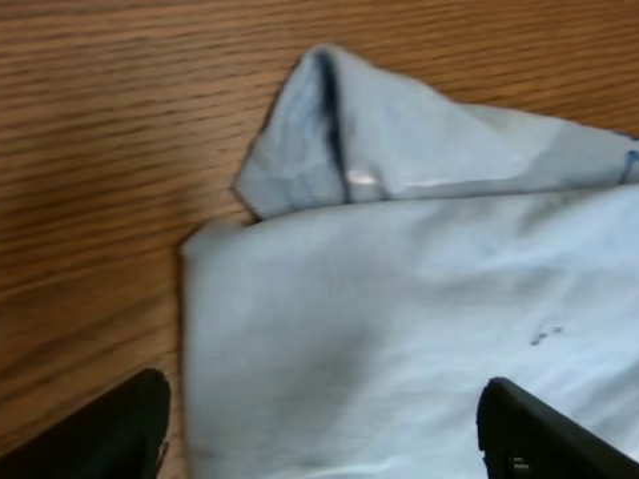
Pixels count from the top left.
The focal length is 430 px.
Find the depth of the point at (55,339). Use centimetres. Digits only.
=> 14.7
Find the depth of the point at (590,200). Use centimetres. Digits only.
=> 17.5
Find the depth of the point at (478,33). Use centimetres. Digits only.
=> 19.0
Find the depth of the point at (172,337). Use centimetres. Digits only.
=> 15.9
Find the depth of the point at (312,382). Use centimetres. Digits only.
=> 16.1
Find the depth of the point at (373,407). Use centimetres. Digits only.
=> 16.3
